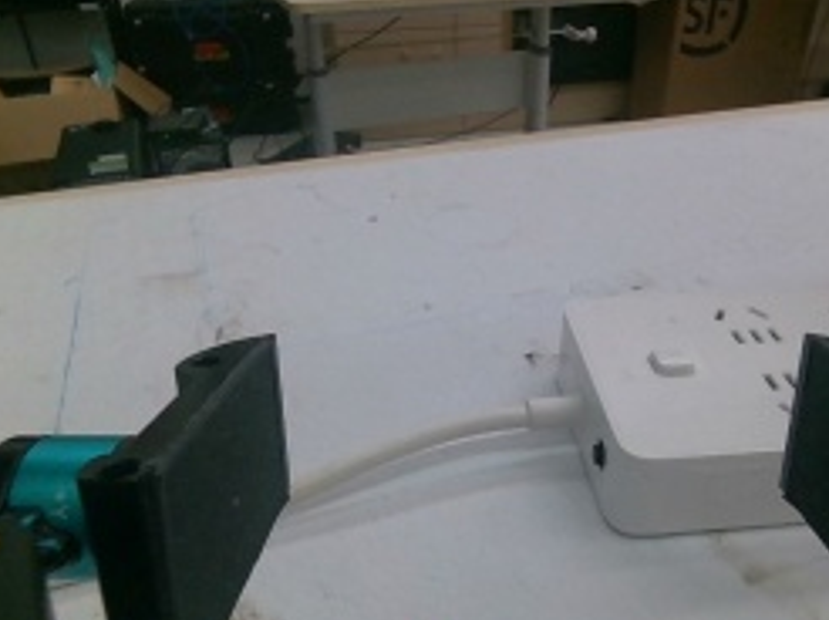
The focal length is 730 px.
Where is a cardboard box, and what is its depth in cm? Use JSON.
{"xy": [722, 32], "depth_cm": 244.7}
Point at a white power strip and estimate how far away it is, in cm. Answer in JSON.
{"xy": [679, 362], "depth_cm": 22.3}
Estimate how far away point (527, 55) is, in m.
1.94
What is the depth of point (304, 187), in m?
0.44
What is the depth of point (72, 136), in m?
1.61
